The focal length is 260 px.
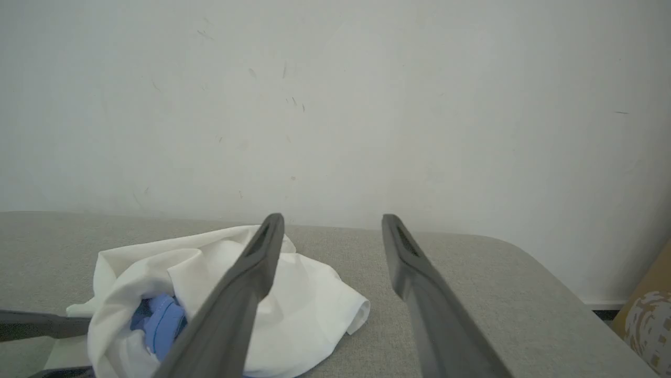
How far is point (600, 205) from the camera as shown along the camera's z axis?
0.577 meters

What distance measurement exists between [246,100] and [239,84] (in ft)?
0.099

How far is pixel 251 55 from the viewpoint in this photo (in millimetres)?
483

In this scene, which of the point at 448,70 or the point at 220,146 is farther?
the point at 220,146

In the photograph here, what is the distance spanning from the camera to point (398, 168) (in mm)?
560

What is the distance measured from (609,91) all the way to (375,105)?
46.0 cm

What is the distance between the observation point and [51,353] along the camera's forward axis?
20.9cm

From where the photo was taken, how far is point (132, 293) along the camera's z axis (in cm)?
18.6

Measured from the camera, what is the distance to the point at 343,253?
0.386 metres

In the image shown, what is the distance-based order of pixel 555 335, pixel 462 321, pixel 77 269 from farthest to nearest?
pixel 77 269
pixel 555 335
pixel 462 321

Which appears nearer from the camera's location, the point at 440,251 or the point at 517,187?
the point at 440,251

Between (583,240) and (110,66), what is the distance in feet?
3.735

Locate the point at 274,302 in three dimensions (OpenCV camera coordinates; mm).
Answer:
(-59, 114, 256)

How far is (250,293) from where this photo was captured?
77 mm

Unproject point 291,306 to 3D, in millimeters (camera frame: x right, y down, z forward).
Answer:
(-41, 116, 252)

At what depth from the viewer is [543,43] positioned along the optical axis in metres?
0.450

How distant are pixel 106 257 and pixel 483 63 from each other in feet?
2.005

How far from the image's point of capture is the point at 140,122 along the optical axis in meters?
0.544

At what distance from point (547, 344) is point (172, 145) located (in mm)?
698

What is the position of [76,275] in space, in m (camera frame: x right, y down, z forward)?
(-0.317, 0.108, 0.306)

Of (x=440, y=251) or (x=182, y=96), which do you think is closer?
(x=440, y=251)

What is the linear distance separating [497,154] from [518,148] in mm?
42

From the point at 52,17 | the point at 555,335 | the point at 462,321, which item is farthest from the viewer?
the point at 52,17
